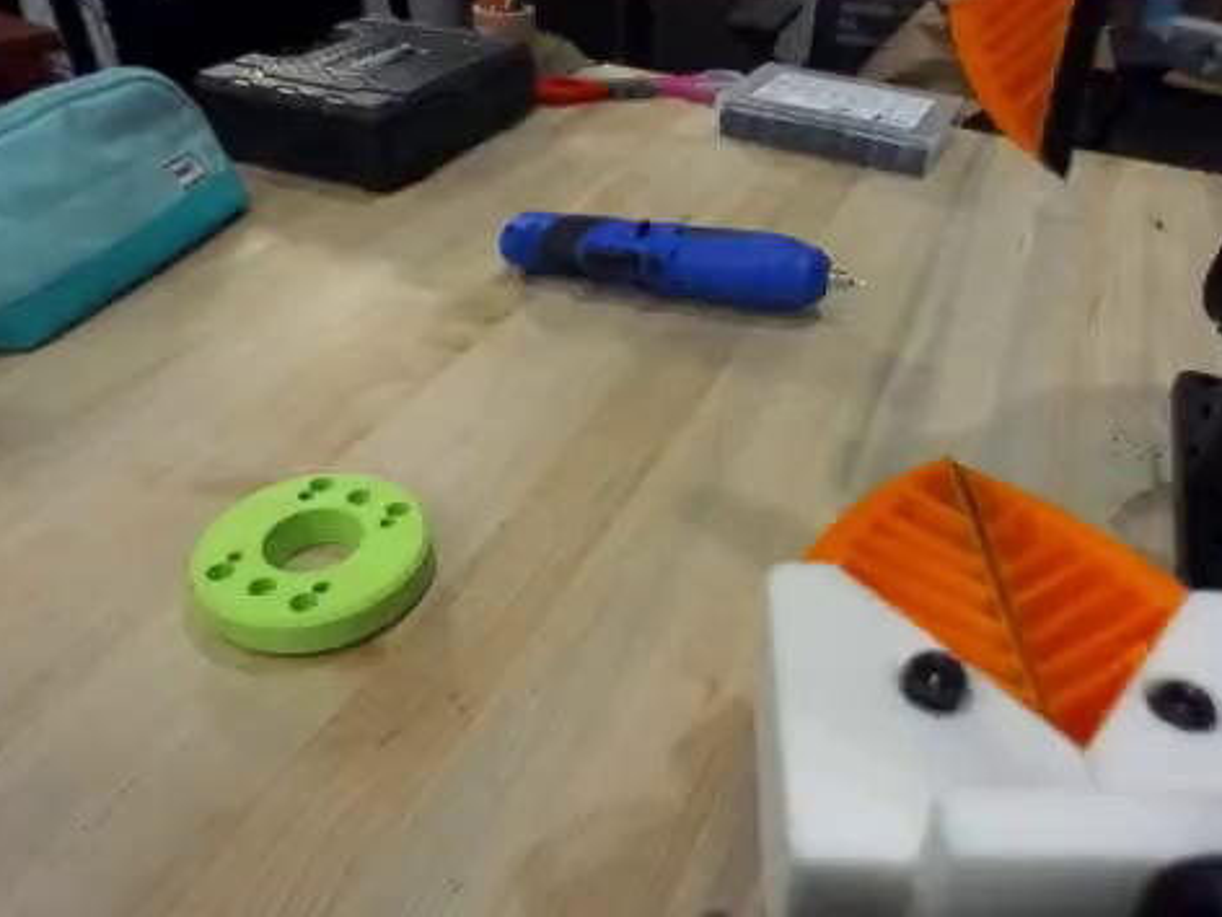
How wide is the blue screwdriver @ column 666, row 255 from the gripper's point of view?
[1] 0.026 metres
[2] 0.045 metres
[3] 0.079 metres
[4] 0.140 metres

[2]

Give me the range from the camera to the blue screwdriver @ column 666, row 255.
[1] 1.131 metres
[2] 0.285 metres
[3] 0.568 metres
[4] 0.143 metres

[3]

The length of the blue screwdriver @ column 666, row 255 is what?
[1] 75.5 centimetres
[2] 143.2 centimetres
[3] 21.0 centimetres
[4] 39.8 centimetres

[3]

